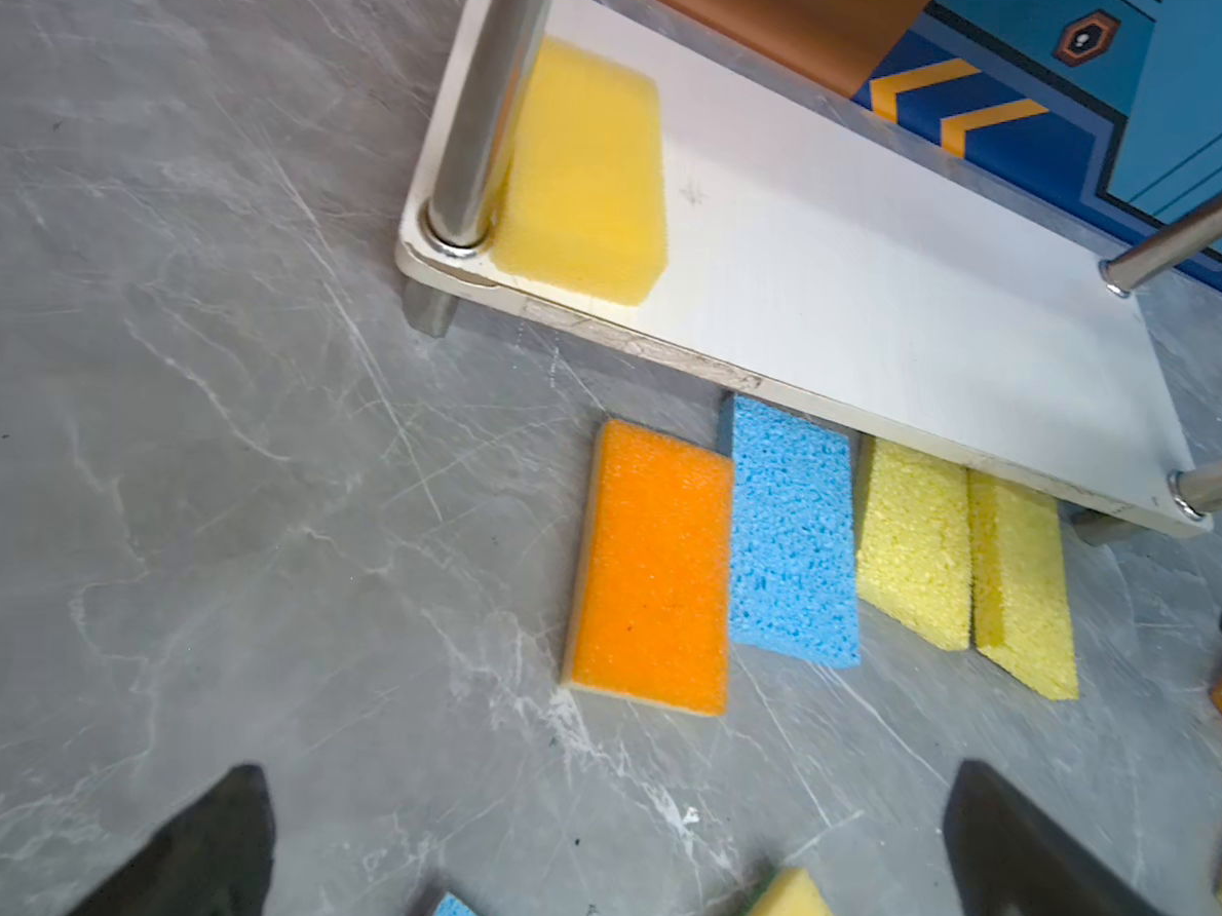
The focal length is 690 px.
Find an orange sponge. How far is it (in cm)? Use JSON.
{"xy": [648, 618], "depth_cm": 29.7}
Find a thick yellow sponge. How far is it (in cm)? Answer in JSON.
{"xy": [579, 233], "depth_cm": 27.7}
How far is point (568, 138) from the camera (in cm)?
29.4
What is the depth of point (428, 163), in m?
0.289
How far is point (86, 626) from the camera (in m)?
0.235
